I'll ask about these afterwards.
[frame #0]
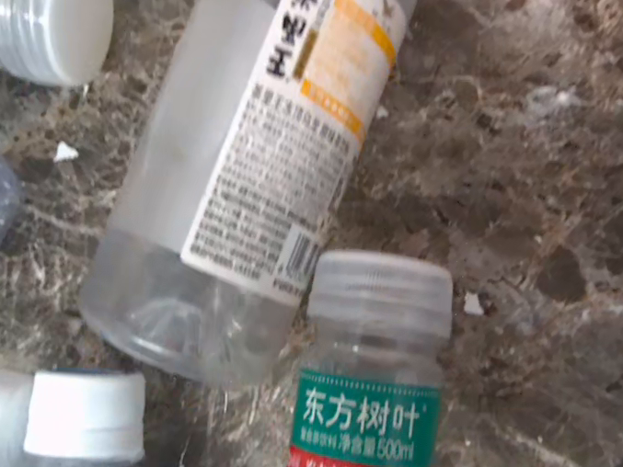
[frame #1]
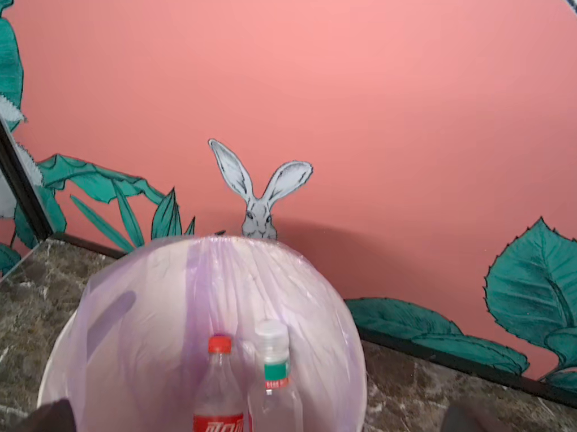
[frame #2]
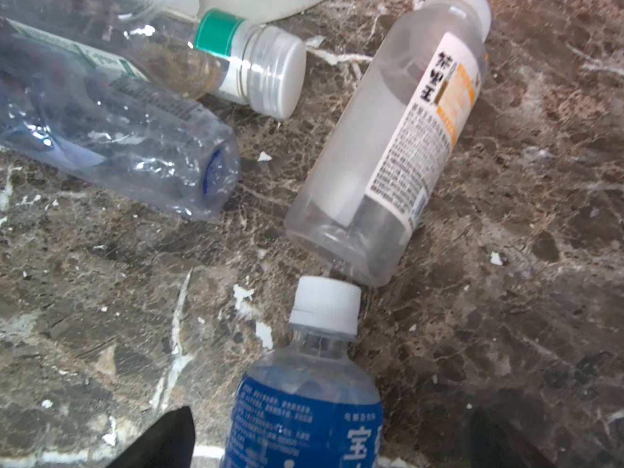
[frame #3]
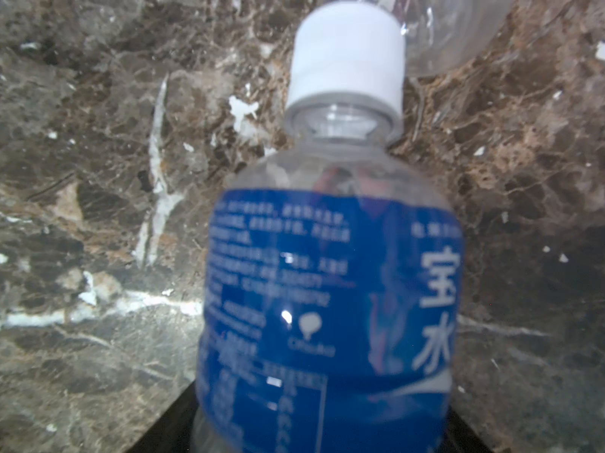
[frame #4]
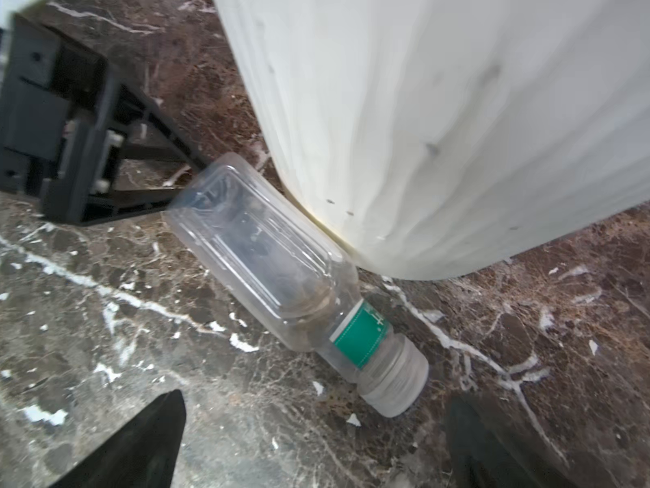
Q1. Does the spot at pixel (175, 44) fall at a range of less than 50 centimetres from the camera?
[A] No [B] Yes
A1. B

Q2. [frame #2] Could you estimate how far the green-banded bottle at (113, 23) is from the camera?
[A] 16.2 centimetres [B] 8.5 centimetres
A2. A

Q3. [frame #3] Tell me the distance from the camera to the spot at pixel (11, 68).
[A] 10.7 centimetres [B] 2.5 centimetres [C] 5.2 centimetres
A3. A

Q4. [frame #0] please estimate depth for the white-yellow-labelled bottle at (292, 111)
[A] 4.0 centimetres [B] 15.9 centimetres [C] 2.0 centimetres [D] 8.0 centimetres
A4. B

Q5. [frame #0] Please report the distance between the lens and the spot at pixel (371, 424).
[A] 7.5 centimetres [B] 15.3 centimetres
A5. B

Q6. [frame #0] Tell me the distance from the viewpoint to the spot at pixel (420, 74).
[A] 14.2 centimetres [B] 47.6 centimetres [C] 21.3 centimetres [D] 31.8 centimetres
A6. C

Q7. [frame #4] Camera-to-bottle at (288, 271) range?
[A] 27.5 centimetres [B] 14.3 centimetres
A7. B

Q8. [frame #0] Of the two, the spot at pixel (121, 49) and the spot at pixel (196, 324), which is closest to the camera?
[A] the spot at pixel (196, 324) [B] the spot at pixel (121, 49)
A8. A

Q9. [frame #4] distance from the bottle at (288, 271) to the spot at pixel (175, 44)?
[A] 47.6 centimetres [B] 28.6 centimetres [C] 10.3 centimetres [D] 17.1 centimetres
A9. B

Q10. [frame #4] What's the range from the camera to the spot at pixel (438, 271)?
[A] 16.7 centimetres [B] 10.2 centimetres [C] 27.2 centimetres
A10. A

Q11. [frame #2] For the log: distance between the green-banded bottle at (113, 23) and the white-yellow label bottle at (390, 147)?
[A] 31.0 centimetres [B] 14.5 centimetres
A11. B

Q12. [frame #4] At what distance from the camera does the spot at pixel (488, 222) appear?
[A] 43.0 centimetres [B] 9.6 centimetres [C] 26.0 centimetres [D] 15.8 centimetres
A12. B

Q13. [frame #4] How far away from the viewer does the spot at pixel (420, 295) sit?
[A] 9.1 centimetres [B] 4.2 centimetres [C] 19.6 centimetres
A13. C

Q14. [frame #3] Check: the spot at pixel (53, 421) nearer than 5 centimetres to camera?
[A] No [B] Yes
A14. A

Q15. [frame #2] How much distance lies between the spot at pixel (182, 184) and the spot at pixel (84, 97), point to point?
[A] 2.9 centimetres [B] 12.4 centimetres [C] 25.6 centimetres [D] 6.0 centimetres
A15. D

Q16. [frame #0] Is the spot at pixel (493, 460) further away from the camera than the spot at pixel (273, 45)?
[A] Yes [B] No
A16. A

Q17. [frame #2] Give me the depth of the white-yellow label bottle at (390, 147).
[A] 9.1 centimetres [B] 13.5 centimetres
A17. B

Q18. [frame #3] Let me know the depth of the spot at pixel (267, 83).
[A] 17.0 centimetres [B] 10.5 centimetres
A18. B

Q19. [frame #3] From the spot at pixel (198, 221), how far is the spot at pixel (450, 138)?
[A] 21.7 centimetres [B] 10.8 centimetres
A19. B

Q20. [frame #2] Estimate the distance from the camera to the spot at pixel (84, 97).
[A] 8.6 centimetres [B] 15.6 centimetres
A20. B

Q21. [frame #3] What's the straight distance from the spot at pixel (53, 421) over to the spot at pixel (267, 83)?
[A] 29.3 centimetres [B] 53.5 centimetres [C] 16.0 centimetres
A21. C

